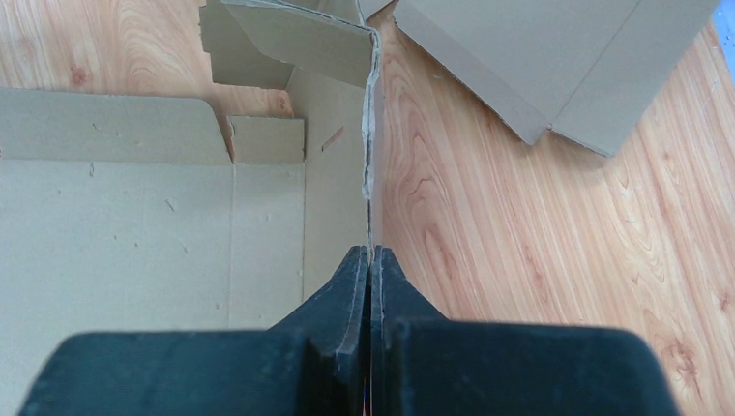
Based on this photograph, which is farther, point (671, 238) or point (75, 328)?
point (671, 238)

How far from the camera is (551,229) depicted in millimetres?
376

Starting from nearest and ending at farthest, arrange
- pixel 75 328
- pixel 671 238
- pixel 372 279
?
pixel 372 279 → pixel 75 328 → pixel 671 238

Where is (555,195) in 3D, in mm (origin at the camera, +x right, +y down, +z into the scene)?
(173, -11, 379)

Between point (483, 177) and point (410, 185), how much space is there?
0.219 ft

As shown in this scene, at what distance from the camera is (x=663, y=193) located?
0.392 metres

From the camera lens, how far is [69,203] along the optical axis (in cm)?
33.0

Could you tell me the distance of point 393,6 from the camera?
0.374 meters

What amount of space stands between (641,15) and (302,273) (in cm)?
40.2

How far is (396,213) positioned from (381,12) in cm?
18.2

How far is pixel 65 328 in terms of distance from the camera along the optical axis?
0.321 m

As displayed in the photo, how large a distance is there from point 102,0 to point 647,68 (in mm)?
482

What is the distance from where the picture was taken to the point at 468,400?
31 millimetres

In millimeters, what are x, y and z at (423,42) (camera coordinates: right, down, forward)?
(46, -136, 340)

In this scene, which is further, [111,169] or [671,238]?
[671,238]

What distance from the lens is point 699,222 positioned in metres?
0.394

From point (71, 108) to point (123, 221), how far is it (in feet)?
0.332

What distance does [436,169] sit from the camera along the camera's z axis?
367 mm

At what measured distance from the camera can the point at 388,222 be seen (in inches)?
14.14

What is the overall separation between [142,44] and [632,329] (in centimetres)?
50.0

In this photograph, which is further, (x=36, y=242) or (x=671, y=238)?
(x=671, y=238)

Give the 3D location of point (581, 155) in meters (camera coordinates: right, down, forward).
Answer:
(0.200, -0.049, 0.384)

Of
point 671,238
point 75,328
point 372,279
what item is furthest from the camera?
point 671,238
